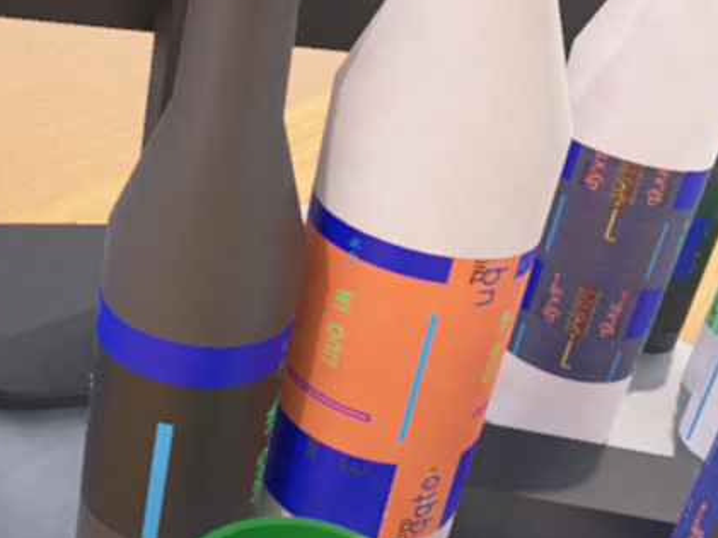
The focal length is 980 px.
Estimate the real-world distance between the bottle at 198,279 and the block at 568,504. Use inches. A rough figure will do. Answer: 8
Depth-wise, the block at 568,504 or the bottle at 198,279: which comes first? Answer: bottle
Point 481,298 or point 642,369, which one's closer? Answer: point 481,298
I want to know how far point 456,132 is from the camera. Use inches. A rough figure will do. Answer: 11
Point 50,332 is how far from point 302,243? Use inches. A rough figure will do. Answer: 9
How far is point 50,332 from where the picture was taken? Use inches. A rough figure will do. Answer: 18
